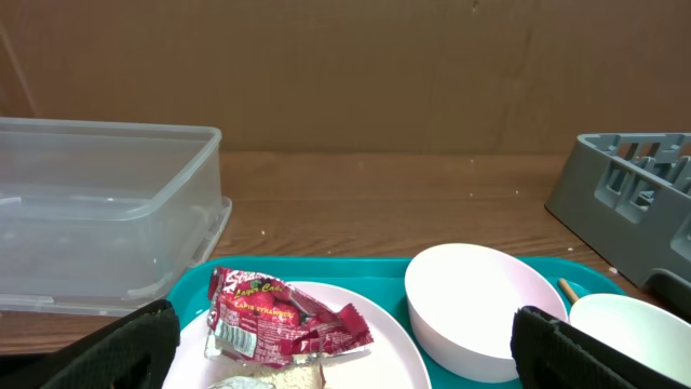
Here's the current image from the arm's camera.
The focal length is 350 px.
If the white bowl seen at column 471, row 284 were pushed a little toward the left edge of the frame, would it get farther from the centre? No.
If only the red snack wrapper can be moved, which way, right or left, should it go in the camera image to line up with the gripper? Right.
